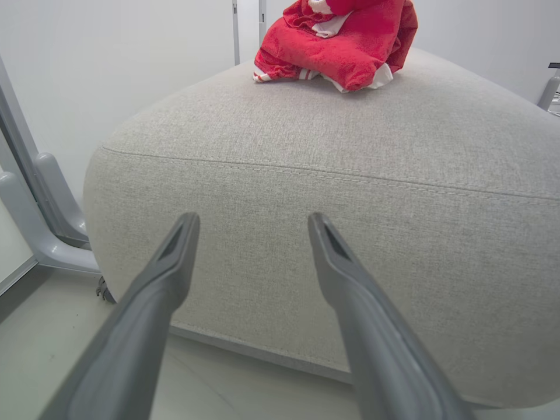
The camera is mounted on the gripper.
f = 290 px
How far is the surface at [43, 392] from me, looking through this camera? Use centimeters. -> 37.9cm
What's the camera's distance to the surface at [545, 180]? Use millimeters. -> 211mm
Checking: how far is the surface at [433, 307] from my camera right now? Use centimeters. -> 23.6cm
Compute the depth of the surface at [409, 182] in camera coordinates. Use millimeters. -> 220mm
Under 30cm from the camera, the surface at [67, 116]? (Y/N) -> N
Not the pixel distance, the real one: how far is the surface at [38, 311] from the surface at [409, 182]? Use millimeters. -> 637mm
